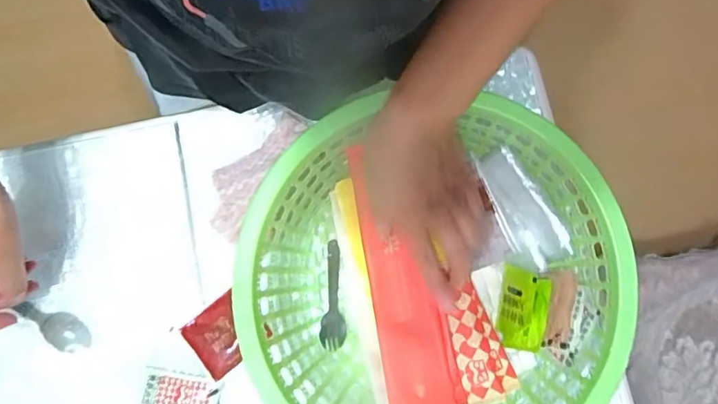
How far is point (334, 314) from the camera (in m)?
0.520
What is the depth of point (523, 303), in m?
0.486
